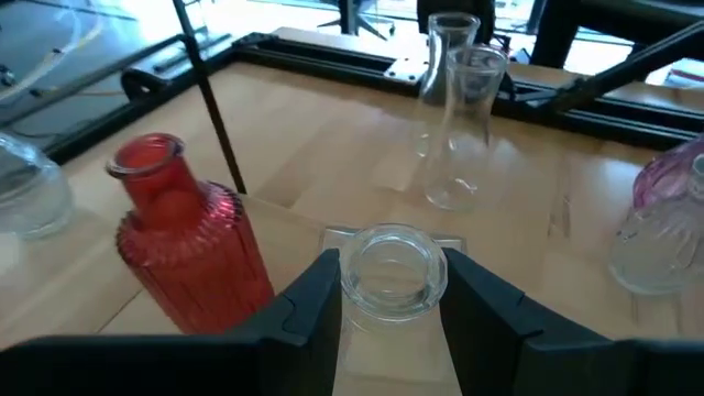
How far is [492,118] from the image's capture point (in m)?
0.466

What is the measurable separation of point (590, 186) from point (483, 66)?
0.200 m

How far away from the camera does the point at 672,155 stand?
0.984 ft

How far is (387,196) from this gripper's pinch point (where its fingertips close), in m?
0.261

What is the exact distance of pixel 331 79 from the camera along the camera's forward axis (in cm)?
55.4

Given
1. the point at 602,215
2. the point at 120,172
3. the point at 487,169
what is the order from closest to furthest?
the point at 120,172, the point at 602,215, the point at 487,169

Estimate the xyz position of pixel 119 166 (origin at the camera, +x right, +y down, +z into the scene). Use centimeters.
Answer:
(-9.1, -1.4, 13.7)

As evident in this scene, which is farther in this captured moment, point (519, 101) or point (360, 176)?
point (519, 101)

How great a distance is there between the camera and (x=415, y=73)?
0.509m

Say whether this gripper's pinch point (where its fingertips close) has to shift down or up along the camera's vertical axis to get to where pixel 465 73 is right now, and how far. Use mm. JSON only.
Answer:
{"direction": "up", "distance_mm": 117}

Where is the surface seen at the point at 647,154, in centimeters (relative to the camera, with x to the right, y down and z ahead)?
(33.6, -5.4, 40.5)

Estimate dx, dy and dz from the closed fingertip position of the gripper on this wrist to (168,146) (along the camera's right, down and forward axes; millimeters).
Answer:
(-87, -42, 36)

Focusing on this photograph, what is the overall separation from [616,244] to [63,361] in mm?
347

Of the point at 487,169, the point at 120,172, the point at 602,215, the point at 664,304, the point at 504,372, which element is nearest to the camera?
the point at 504,372

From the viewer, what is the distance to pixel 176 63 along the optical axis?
569mm

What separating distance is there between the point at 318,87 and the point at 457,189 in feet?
0.929

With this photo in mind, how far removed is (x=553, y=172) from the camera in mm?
388

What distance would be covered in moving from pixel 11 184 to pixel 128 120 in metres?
0.201

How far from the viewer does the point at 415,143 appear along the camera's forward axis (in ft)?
1.415

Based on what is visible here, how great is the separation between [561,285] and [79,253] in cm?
42.6

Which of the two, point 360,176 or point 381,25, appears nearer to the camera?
point 360,176

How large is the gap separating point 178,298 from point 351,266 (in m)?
0.101

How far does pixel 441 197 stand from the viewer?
0.364 meters

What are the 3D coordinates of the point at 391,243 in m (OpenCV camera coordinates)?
(0.011, 0.012, 0.105)

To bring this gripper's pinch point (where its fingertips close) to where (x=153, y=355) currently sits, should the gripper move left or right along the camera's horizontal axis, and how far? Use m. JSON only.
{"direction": "left", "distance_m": 0.030}

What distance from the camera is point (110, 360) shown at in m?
0.036

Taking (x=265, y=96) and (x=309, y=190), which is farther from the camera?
(x=265, y=96)
